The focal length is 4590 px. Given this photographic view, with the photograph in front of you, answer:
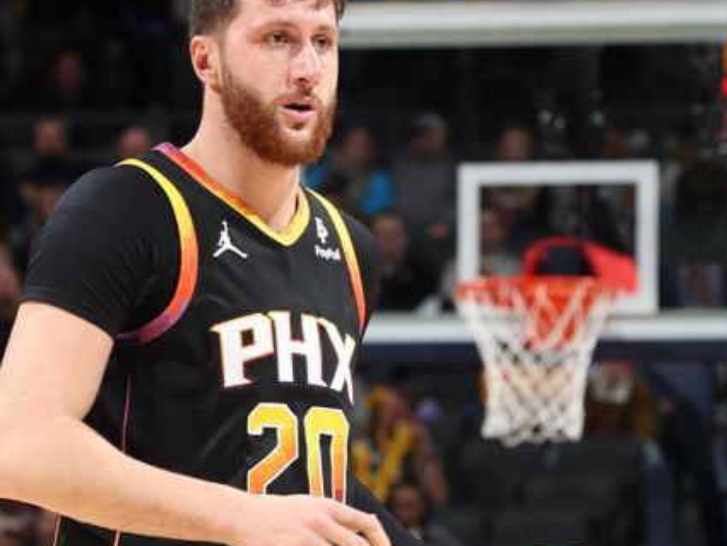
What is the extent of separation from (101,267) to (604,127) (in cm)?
975

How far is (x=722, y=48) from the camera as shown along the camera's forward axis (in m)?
17.4

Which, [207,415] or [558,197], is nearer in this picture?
[207,415]

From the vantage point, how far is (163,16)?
1482 inches

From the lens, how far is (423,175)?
59.2 ft

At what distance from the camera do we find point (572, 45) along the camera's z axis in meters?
17.2

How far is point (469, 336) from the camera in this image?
16660 millimetres

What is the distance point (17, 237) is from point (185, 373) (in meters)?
21.8

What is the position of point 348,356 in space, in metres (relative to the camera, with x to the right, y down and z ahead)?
(-0.03, 0.15, 8.19)

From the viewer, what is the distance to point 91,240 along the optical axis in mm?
7541

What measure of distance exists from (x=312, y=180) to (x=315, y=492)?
452 inches

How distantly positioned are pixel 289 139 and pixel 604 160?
30.2ft

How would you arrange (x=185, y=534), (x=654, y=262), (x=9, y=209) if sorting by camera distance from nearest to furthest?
(x=185, y=534) < (x=654, y=262) < (x=9, y=209)

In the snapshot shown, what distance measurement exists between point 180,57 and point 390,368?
7.86 metres

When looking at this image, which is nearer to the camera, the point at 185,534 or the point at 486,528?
the point at 185,534

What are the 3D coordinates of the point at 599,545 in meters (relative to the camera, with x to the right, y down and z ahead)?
(1.23, 1.42, 23.95)

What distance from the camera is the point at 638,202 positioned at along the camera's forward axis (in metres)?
16.9

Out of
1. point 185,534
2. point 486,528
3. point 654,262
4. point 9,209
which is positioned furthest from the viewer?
point 9,209

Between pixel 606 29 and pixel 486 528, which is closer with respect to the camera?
pixel 606 29

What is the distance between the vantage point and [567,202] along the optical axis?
17.0 m

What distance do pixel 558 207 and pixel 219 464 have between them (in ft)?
30.6

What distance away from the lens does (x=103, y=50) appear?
34.5 m

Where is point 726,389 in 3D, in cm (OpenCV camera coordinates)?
(141, 45, 1785)
